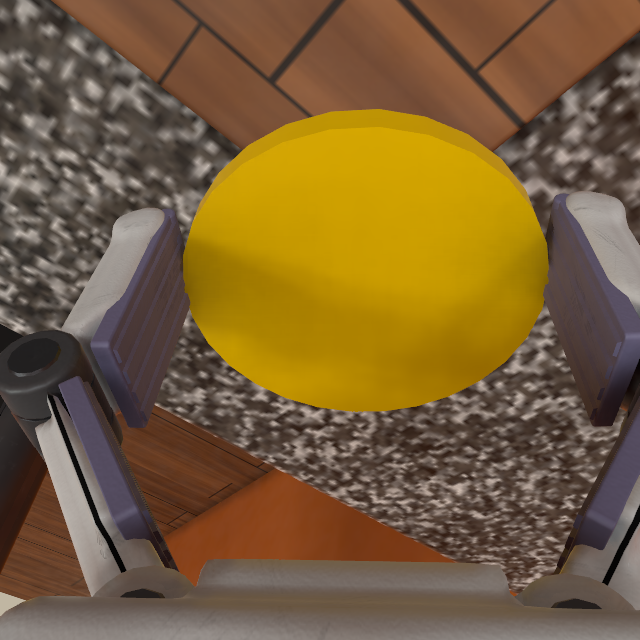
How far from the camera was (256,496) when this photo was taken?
1.787 meters

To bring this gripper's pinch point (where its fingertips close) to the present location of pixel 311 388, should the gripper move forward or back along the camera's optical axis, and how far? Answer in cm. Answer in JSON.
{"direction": "forward", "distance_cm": 2.7}

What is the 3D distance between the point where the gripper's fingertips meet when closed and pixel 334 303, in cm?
1.3

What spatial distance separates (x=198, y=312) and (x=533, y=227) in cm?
7.9

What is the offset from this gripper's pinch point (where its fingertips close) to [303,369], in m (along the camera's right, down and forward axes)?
(-0.014, 0.027, 0.022)

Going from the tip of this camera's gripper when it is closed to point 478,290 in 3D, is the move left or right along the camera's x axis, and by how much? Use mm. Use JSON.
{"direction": "right", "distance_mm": 27}

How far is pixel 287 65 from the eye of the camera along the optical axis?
0.209 m

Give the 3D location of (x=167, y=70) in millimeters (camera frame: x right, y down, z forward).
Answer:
(-54, -89, 213)

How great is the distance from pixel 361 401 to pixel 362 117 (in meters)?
0.079

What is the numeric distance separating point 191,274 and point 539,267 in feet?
0.256

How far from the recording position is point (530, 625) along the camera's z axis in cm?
5.2

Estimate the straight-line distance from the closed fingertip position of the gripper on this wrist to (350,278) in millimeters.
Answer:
5

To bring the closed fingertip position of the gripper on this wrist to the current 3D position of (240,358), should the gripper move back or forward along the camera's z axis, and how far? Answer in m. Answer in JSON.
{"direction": "forward", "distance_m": 0.021}

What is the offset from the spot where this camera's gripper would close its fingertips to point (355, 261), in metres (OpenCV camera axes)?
(-0.001, 0.001, -0.002)

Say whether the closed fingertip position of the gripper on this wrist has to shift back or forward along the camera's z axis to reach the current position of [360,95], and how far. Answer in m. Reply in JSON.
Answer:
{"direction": "forward", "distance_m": 0.079}

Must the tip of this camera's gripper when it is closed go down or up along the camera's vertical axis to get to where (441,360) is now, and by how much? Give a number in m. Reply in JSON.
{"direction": "down", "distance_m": 0.024}

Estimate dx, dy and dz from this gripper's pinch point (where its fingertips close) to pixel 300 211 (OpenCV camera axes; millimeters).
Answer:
(-13, -9, -10)

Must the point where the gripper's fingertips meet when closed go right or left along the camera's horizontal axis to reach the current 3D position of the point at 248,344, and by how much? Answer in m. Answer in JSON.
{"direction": "left", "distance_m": 0.027}

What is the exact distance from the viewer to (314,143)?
115mm

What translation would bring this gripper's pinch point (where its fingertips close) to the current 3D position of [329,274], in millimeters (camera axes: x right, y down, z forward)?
(-7, 3, 1)
